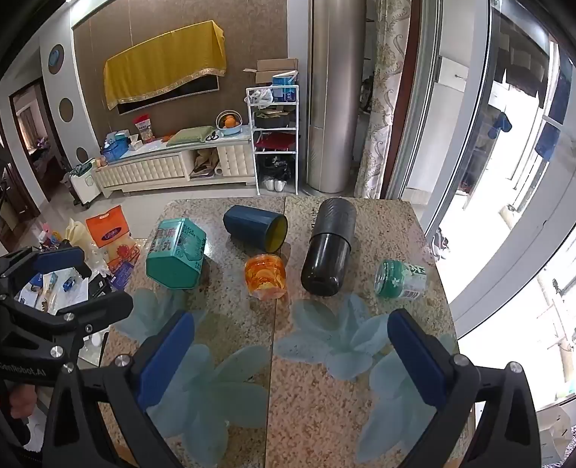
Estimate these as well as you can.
Q1. Camera distance of the spot at pixel <232, 343>?
A1. Its depth is about 32.5 cm.

Q2. Camera distance of the spot at pixel <165, 415>?
A2. Its depth is about 23.3 cm.

Q3. Camera distance of the spot at pixel <196, 89>?
A3. Its depth is about 149.4 cm.

Q4. Camera distance of the spot at pixel <399, 292>?
A4. Its depth is about 33.1 cm.

Q5. Camera distance of the spot at pixel <296, 135>?
A5. Its depth is about 144.8 cm.

Q6. Camera distance of the spot at pixel <116, 159>?
A6. Its depth is about 166.2 cm.

Q7. From this vantage point, how far off is the spot at pixel <388, 282>?
A7. Its depth is about 33.2 cm.

